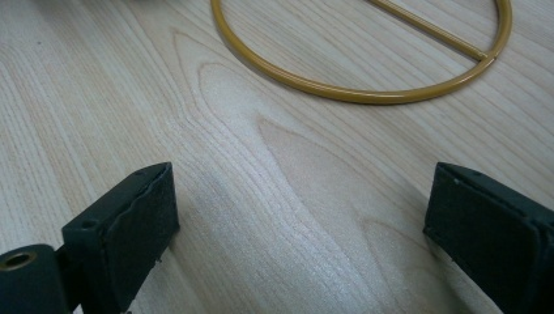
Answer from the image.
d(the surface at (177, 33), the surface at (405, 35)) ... 12.5 centimetres
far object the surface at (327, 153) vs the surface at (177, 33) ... the surface at (177, 33)
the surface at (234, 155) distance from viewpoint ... 12.0 centimetres
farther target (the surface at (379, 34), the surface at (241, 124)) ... the surface at (379, 34)
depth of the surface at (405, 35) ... 15.4 centimetres
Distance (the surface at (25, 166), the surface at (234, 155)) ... 8.6 centimetres
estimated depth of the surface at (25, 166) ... 11.6 centimetres
